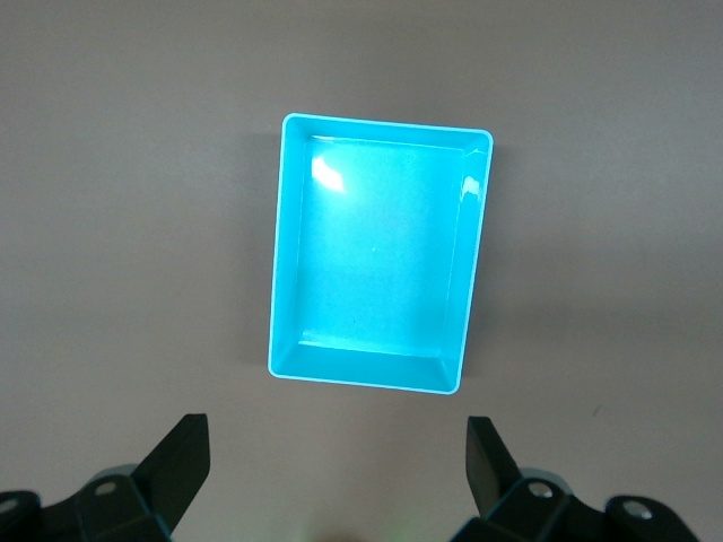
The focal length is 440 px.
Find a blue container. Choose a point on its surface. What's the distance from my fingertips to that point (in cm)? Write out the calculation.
Where the fingertips would meet: at (337, 441), depth ~ 16.4 cm
Blue container: at (380, 209), depth ~ 61.2 cm
Forward = object depth - fingertip depth = 61.2 - 16.4 = 44.8 cm
Right of the fingertips ~ 3.1 cm
Down from the fingertips ~ -15.5 cm
Straight-line distance = sqrt(forward**2 + right**2 + down**2) = sqrt(44.8**2 + 3.1**2 + (-15.5)**2) = 47.5 cm
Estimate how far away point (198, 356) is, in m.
0.658
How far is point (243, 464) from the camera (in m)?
0.688
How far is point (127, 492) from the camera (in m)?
0.104
